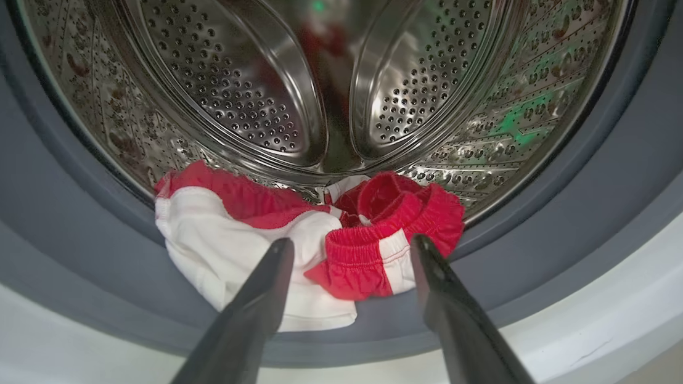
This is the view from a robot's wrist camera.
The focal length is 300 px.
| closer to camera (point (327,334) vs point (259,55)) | point (327,334) |
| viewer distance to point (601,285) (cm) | 15.8 |
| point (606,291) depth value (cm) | 16.1 |
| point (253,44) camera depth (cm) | 34.8 |
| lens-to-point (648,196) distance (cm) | 12.1 |
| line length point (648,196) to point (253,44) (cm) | 36.9 |
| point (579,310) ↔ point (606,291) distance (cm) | 2.0 |
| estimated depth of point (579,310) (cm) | 17.2 |
